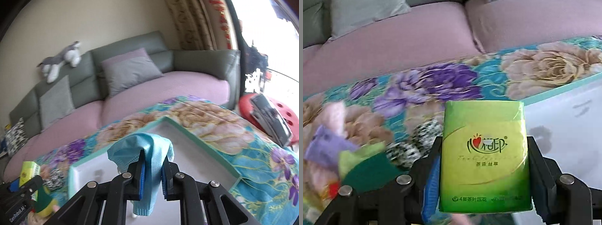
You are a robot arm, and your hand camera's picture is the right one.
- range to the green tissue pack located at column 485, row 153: 98mm.
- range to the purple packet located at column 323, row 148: 207mm.
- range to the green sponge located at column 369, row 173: 186mm.
